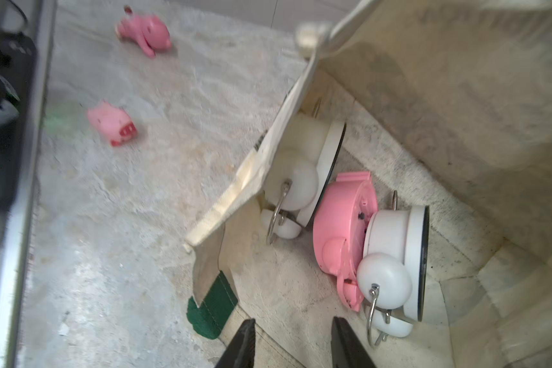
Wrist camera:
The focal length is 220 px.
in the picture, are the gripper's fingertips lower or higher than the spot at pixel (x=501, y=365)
Higher.

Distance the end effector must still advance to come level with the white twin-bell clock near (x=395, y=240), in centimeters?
12 centimeters.

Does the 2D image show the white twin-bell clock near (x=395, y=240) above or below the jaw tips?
Above.

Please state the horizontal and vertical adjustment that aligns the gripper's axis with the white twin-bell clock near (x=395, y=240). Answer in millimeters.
Right by 99 millimeters, down by 42 millimeters.

